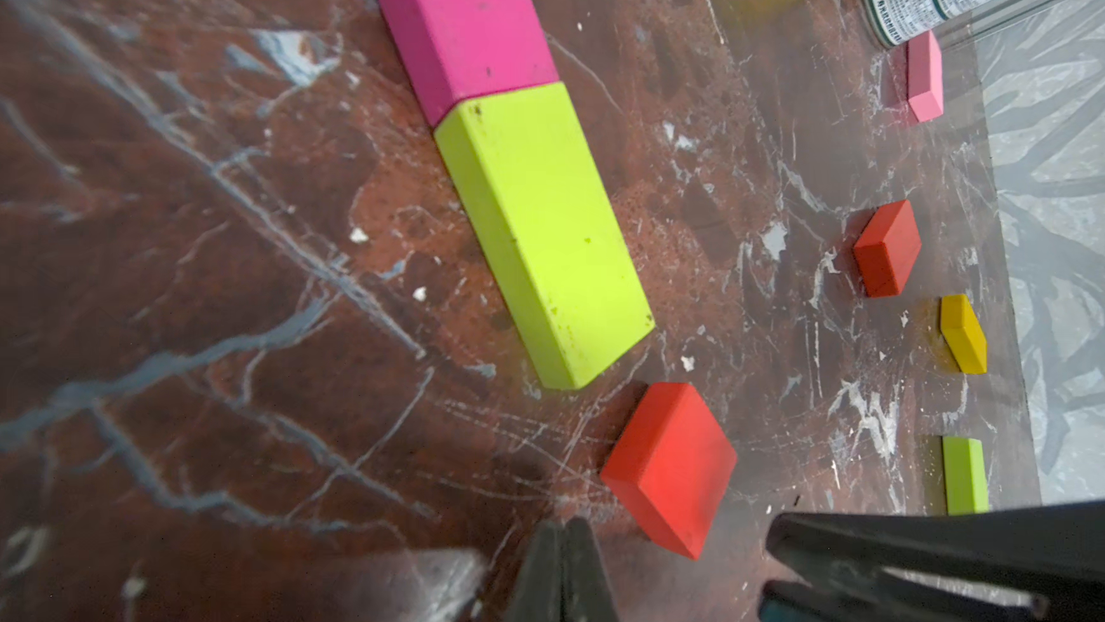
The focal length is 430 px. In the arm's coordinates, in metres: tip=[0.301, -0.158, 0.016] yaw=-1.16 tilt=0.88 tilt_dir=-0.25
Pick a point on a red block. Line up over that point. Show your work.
Red block: pixel (670, 464)
Going straight down, the gripper lands at: (547, 534)
Error right in the picture ≈ 0.026 m
Error up in the picture ≈ 0.014 m
Picture right, in the arm's axes = (cos(yaw), sin(yaw)) = (cos(-1.16), sin(-1.16)) = (0.399, -0.917)
Picture up, in the arm's axes = (-sin(yaw), cos(yaw)) = (0.917, 0.399)
Move = error right × picture right + error up × picture up = 0.026 × (0.399, -0.917) + 0.014 × (0.917, 0.399) = (0.023, -0.018) m
Target = tip + move = (0.301, -0.158) + (0.023, -0.018) = (0.324, -0.176) m
Distance to move = √(0.023² + (-0.018)²) = 0.029 m
Lined up before moving (within 0.02 m)? 0.029 ≥ 0.02, so no
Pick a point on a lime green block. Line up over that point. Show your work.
Lime green block: pixel (513, 146)
Going straight down, the gripper lands at: (547, 534)
Error right in the picture ≈ -0.022 m
Error up in the picture ≈ 0.077 m
Picture right, in the arm's axes = (cos(yaw), sin(yaw)) = (cos(-1.16), sin(-1.16)) = (0.399, -0.917)
Picture up, in the arm's axes = (-sin(yaw), cos(yaw)) = (0.917, 0.399)
Move = error right × picture right + error up × picture up = -0.022 × (0.399, -0.917) + 0.077 × (0.917, 0.399) = (0.062, 0.051) m
Target = tip + move = (0.301, -0.158) + (0.062, 0.051) = (0.363, -0.107) m
Distance to move = √(0.062² + 0.051²) = 0.080 m
Lined up before moving (within 0.02 m)? 0.080 ≥ 0.02, so no
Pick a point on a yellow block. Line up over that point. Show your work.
Yellow block: pixel (957, 321)
Going straight down, the gripper lands at: (547, 534)
Error right in the picture ≈ 0.348 m
Error up in the picture ≈ 0.075 m
Picture right, in the arm's axes = (cos(yaw), sin(yaw)) = (cos(-1.16), sin(-1.16)) = (0.399, -0.917)
Picture up, in the arm's axes = (-sin(yaw), cos(yaw)) = (0.917, 0.399)
Move = error right × picture right + error up × picture up = 0.348 × (0.399, -0.917) + 0.075 × (0.917, 0.399) = (0.208, -0.289) m
Target = tip + move = (0.301, -0.158) + (0.208, -0.289) = (0.509, -0.447) m
Distance to move = √(0.208² + (-0.289)²) = 0.356 m
Lined up before moving (within 0.02 m)? 0.356 ≥ 0.02, so no
